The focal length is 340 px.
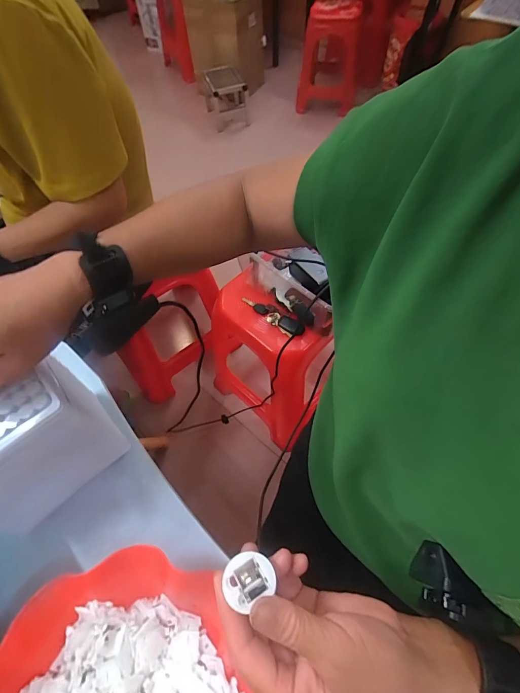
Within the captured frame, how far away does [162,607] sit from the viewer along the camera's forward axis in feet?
0.99

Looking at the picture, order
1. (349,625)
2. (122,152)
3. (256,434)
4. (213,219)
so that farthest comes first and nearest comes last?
(256,434) > (122,152) > (213,219) > (349,625)

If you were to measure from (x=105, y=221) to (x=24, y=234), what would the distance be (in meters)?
0.12

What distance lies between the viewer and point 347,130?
263 millimetres

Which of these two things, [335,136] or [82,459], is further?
[82,459]

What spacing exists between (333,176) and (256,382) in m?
1.00

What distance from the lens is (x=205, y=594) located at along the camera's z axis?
30.0cm

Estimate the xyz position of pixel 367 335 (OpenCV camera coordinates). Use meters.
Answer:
(0.084, -0.009, 0.266)

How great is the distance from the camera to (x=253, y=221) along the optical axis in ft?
1.14

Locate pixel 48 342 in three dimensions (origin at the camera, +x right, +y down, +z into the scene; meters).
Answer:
(-0.161, -0.003, 0.262)

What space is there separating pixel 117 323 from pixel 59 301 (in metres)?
0.05

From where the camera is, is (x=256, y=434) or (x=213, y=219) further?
(x=256, y=434)

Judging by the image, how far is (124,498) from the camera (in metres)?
0.37

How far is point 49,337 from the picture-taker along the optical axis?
0.26 meters

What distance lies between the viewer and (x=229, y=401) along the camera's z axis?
1143 mm

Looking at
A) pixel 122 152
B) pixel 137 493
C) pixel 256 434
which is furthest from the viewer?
pixel 256 434

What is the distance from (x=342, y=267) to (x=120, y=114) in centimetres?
46.8

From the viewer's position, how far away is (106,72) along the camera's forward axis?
48.7 centimetres

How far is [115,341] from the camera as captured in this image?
0.975 ft

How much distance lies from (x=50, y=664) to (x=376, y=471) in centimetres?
31.1

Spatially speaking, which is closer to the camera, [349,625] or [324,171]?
[349,625]

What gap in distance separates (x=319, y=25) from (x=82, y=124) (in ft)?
7.22

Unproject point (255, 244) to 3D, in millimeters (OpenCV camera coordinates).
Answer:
(-5, -113, 381)
